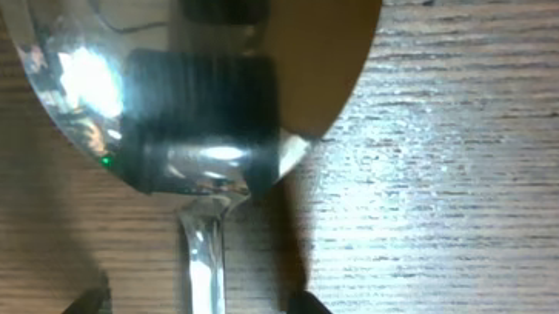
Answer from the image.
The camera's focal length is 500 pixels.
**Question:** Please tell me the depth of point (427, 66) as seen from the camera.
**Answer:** 7 centimeters

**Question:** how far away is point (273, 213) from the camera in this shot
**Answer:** 9 centimeters

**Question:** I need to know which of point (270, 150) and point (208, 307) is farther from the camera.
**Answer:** point (208, 307)

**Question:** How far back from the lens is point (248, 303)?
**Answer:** 10 centimeters

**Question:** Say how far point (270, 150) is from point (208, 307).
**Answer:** 4 centimeters

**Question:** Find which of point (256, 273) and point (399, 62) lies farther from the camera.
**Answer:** point (256, 273)

